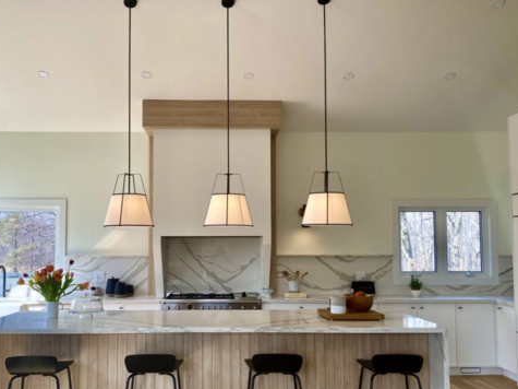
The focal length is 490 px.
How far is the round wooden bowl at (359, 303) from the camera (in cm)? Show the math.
Edges: (346, 302), (373, 303)
Real size ≈ 20.2 cm
Size in pixels = √((373 - 346)² + (303 - 302)²) = 27 px
Distance from the camera = focal length × real size / size in pixels = 490 × 20.2 / 27 = 366.6 cm
